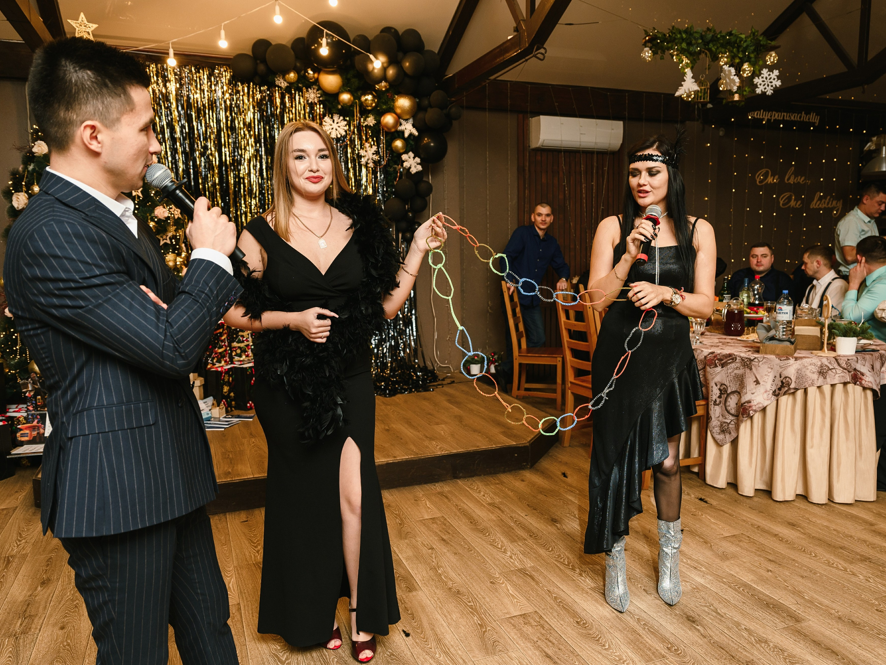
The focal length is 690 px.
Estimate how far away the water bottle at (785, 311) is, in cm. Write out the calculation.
Edge pixels: (784, 290), (784, 338)
Physical size ~ 29.3 cm
Size in pixels = 338 - 290 = 48 px
Distance = focal length * physical size / size in pixels = 690 * 29.3 / 48 = 421.2 cm
